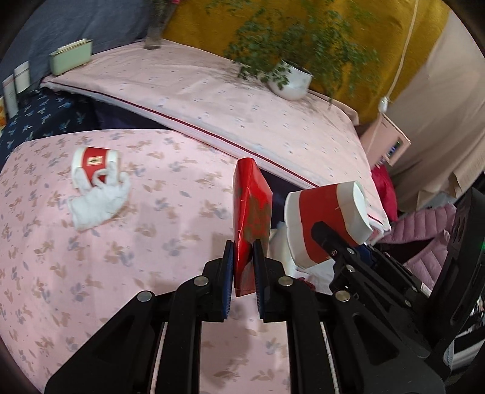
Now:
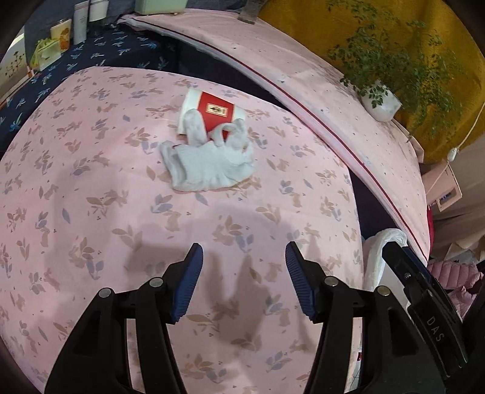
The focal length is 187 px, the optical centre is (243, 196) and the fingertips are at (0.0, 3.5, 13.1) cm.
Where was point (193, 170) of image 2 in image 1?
[83, 214]
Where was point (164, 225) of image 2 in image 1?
[75, 258]
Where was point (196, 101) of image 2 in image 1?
[80, 159]
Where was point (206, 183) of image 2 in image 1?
[93, 221]
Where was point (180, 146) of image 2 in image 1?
[72, 199]
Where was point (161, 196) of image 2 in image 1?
[72, 238]
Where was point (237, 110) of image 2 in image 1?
[110, 154]
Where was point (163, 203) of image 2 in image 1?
[73, 242]
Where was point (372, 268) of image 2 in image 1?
[280, 257]
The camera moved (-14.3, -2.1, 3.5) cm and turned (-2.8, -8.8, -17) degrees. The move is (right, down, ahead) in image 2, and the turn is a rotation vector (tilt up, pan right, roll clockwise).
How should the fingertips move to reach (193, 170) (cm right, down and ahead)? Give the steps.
Same point in image 1: (83, 214)
Lens distortion: too large to triangulate
Estimated depth ~ 19.3 cm
Right of the camera ~ -5.3 cm
Down from the camera ~ -2.8 cm
From the fingertips = (right, down, depth) - fingertips = (-5.3, -2.8, 19.3) - (0.0, 3.5, 13.1) = (-5.3, -6.3, 6.2) cm
Would the fingertips close on that exact spot? no
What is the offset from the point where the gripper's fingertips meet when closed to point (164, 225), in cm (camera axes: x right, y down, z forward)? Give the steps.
Same point in image 1: (75, 258)
Lens distortion: too large to triangulate
Estimated depth ~ 17.8 cm
Right of the camera ~ -8.1 cm
Down from the camera ~ 3.0 cm
From the fingertips = (right, down, depth) - fingertips = (-8.1, 3.0, 17.8) - (0.0, 3.5, 13.1) = (-8.1, -0.5, 4.7) cm
Would the fingertips close on that exact spot? no
